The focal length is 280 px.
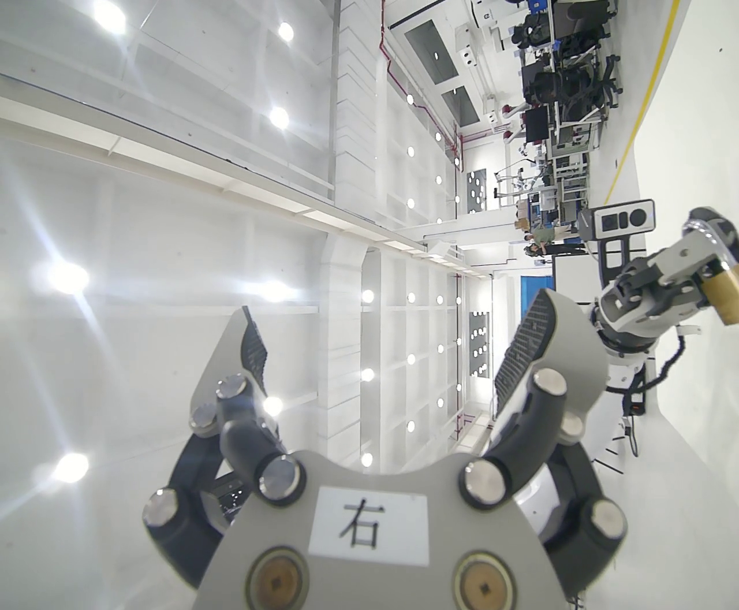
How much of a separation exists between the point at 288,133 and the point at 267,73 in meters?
0.746

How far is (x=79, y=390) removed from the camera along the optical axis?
1.976 m

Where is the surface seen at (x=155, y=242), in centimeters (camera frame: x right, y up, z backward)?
(-200.9, 38.4, -246.1)

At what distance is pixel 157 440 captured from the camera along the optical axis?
2.341m

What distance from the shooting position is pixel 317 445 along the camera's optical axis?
3769mm

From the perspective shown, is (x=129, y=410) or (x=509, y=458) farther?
(x=129, y=410)

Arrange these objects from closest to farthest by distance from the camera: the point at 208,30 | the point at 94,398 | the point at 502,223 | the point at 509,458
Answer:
the point at 509,458 → the point at 94,398 → the point at 208,30 → the point at 502,223

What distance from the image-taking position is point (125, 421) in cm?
218.1

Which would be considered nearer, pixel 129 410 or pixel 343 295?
pixel 129 410

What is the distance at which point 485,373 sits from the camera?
733.9 cm

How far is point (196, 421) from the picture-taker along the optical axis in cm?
9.2

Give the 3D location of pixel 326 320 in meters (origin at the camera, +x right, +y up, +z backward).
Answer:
(-0.634, -0.479, -3.804)

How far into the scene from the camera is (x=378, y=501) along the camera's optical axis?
65 millimetres

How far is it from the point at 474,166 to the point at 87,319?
8089mm

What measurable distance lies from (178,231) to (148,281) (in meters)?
0.556

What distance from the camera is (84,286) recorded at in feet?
6.617

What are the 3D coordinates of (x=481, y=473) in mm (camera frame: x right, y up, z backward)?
(26, -46, -66)

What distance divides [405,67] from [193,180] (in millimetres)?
5256

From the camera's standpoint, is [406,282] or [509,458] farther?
[406,282]

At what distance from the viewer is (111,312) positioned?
2.154m

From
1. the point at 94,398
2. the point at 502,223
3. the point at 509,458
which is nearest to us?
the point at 509,458

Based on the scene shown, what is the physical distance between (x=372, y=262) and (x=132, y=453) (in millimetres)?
3864

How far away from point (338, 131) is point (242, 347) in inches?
183.35
